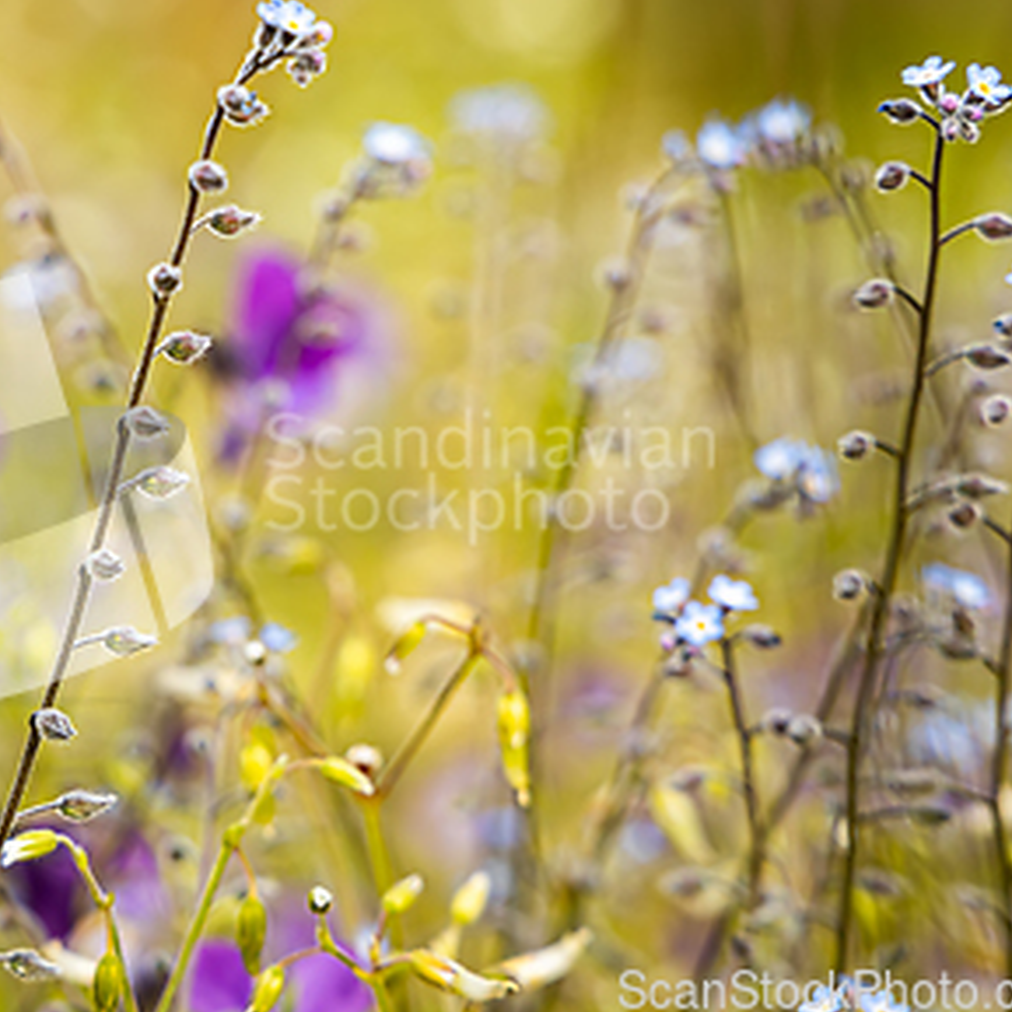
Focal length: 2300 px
[request] What depth would a depth sensor at the camera report for the flowering plant sprig located at (905, 449)? In cm, please. A rough figure will do. Leave out the unit.
[reply] 19
[request] please estimate depth for the cluster of buds located at (954, 103)
In cm, please. A rough figure will do. Leave out the unit.
[reply] 18
[request] How far is the spot at (8, 383) from where the picture was taken? In cm, please. A rough figure will do. Leave out the unit.
[reply] 27
[request] The spot at (260, 292) is how far from the camera? In cm, please. A rough figure will do. Leave out the unit.
[reply] 26
[request] What is the distance between the camera and the spot at (260, 274)? In cm, please. A rough figure will do. Leave out the unit.
[reply] 26
[request] Checking: how far is the spot at (162, 513) from my camera right now? In cm, please. A rough figure will do. Leave out the unit.
[reply] 23
[request] Estimate the real-world distance between the cluster of buds located at (954, 103) and the flowering plant sprig located at (905, 449). In cm, please. A rough figure will do. Leave out the unit.
[reply] 3
